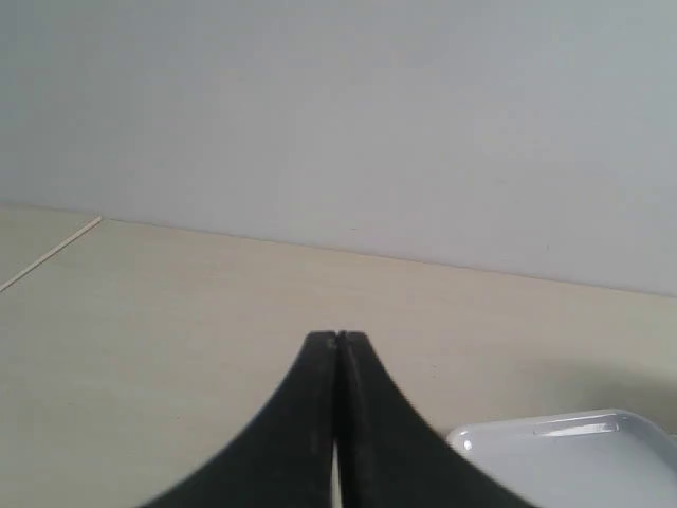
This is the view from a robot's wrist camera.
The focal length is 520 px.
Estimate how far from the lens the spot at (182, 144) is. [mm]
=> I'd estimate 638 mm.
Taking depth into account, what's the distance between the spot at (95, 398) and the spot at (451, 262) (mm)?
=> Around 442 mm.
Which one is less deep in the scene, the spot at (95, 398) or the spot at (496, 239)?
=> The closer one is the spot at (95, 398).
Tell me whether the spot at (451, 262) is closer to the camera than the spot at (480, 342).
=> no
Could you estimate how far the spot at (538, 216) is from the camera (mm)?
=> Approximately 636 mm.
